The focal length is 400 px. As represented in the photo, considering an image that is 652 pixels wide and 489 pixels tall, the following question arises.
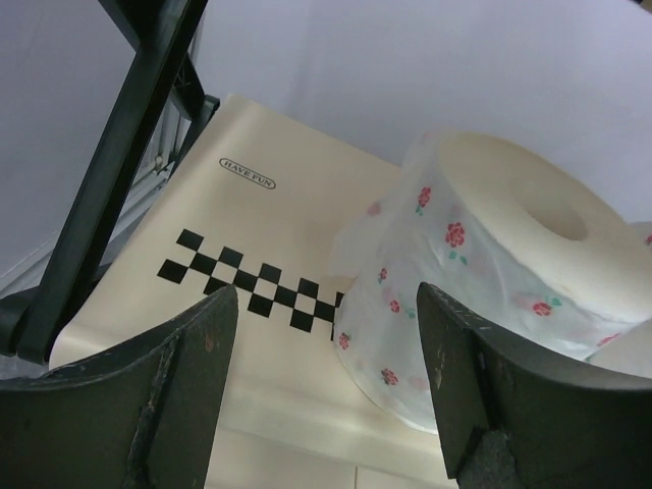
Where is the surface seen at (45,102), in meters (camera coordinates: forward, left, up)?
(0.363, 0.263, 0.132)

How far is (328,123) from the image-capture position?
1.783 feet

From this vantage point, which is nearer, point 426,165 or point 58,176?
point 426,165

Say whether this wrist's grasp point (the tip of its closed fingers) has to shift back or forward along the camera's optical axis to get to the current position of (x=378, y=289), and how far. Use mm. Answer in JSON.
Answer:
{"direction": "forward", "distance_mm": 39}

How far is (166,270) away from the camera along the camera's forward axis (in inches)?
8.07

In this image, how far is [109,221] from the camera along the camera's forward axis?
178mm

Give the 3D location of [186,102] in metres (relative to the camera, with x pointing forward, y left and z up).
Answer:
(0.288, 0.105, 0.104)

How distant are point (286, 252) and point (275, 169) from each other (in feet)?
0.253

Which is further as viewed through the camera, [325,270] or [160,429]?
[325,270]

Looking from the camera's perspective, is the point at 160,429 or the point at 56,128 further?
the point at 56,128

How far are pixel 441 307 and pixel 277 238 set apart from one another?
0.497 feet

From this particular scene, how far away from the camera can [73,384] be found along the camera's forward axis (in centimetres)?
6.2

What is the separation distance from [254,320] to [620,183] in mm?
506

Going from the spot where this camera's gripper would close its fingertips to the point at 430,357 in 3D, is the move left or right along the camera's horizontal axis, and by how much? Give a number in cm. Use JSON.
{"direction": "right", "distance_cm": 3.4}

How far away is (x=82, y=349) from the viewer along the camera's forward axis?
166 millimetres

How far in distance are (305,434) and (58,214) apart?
1.412 ft

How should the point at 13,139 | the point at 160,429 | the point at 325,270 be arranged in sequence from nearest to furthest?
the point at 160,429 < the point at 325,270 < the point at 13,139

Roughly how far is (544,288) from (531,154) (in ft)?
0.308

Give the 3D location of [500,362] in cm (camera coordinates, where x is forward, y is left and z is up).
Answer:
(8.0, -3.4, -2.3)

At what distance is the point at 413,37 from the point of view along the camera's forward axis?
45.1cm

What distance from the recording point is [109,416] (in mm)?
64

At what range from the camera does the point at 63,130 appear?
40.3 centimetres

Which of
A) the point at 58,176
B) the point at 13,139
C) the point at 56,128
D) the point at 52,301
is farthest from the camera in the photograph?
the point at 58,176

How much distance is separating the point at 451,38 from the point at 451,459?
45.2 centimetres

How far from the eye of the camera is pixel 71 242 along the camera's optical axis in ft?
0.549

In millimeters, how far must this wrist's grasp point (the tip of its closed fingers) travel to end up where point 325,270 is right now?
104

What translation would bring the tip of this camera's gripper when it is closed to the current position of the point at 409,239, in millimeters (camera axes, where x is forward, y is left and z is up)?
(20, -34, 21)
